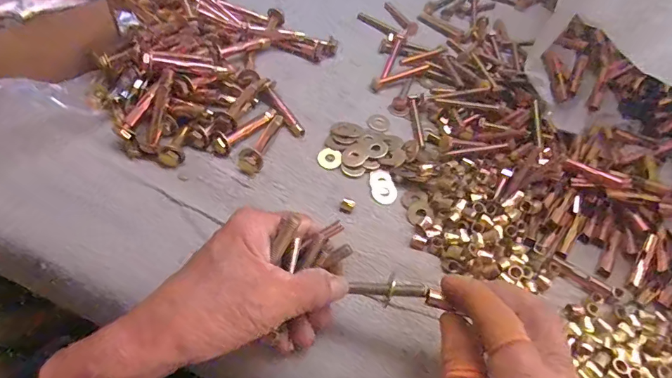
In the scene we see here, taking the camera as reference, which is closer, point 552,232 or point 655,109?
point 552,232

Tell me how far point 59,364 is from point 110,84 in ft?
0.771

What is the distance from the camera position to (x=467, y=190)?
0.331m

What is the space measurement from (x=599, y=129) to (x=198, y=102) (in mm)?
367

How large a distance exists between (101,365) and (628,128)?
1.488 feet

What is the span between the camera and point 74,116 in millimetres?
309

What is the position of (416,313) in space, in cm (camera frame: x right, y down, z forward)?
(5.5, 8.5, 27.8)

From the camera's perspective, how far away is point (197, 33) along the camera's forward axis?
0.377 metres

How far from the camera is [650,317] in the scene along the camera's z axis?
29.0 centimetres

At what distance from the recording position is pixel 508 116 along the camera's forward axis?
1.225 feet

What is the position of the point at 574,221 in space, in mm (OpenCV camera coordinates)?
(195, 27, 334)

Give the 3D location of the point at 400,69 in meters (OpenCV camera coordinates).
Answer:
(0.067, -0.123, 0.423)

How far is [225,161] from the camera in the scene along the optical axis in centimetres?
32.9

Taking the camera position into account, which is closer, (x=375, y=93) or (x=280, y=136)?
(x=280, y=136)

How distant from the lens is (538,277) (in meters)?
0.297

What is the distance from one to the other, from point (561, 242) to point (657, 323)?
0.079 m

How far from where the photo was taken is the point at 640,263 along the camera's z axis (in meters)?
0.310

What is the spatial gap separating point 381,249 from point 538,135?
6.93 inches

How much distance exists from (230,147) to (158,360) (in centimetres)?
17.9

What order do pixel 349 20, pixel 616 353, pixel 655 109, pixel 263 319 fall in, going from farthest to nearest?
pixel 349 20
pixel 655 109
pixel 616 353
pixel 263 319

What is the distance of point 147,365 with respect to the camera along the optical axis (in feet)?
0.641

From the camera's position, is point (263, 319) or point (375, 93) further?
point (375, 93)

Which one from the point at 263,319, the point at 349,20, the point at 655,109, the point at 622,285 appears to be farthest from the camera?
the point at 349,20
